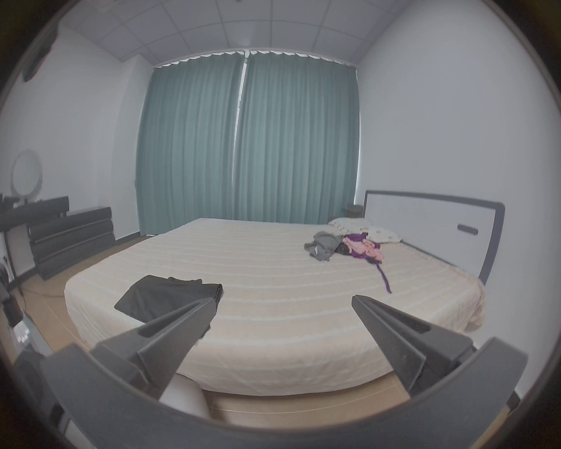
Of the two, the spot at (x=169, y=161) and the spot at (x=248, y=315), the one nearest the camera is the spot at (x=248, y=315).
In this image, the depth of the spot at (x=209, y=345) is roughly twenty-eight centimetres.
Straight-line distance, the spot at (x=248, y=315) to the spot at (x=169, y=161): two hundred thirty-one centimetres.
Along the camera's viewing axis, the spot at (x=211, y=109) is one hundred sixty-two centimetres out.
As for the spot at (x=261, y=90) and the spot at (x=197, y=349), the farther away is the spot at (x=261, y=90).
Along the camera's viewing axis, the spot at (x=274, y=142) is one hundred seventy-nine centimetres out.
